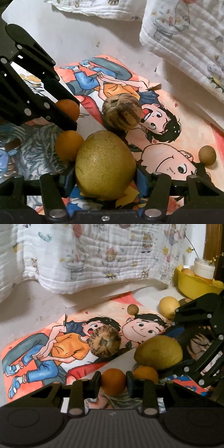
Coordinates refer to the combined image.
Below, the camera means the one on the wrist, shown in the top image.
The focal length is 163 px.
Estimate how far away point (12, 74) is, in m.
0.124
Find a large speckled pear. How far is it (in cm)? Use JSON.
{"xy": [104, 166], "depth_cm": 11.5}
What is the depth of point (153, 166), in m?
0.191
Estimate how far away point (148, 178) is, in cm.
10.2
